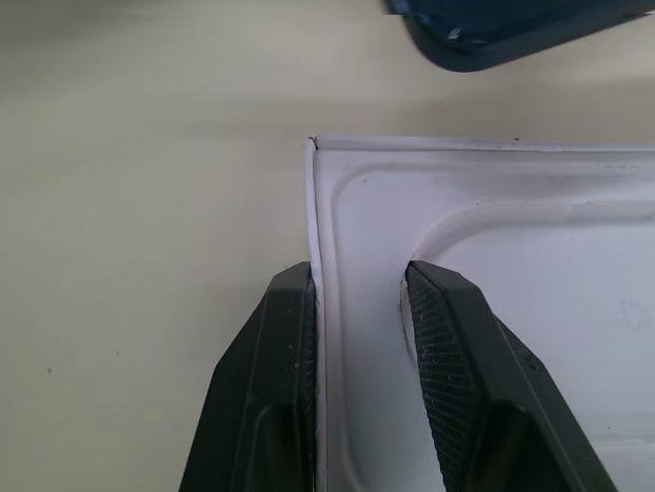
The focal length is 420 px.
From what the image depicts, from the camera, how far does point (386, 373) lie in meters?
0.092

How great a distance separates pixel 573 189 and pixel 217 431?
109 millimetres

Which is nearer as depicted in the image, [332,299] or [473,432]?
[473,432]

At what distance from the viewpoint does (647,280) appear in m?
0.110

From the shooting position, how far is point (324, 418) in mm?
83

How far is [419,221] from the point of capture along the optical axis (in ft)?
0.354

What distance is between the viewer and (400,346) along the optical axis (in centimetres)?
9.5

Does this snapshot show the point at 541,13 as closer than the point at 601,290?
Yes

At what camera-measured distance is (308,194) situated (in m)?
0.107

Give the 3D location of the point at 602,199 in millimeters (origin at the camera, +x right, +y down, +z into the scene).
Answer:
(76, -13, 114)

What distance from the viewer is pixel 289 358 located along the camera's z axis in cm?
6.4

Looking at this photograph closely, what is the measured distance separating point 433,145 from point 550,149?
0.033 m

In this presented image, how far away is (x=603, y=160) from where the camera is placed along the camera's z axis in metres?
0.116

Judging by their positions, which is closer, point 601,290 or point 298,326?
point 298,326

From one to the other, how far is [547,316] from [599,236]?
0.093 ft

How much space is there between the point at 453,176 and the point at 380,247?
0.030 metres

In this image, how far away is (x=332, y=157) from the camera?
0.364ft

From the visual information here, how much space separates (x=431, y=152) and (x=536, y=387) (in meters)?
0.071

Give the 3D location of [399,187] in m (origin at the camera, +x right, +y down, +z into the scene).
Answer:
(0.019, -0.016, 0.110)

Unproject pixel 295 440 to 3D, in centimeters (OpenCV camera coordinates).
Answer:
(-0.5, 2.9, 6.1)

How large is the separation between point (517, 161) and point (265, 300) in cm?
8.1
